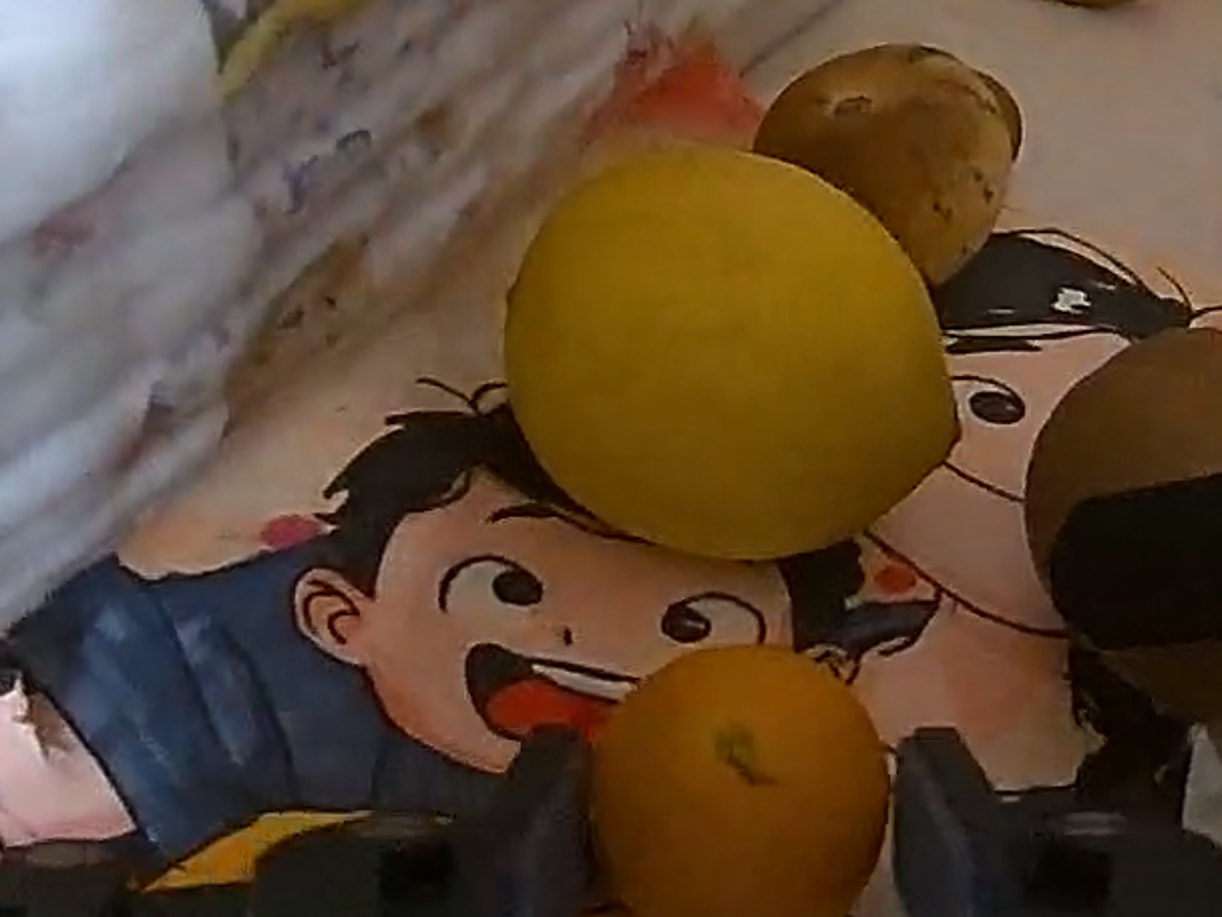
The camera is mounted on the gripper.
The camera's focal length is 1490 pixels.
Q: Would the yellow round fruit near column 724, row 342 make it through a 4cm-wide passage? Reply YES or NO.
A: NO.
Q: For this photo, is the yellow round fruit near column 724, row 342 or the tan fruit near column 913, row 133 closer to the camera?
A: The yellow round fruit.
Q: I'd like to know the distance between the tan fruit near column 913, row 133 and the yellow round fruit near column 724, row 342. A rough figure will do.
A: 9cm.
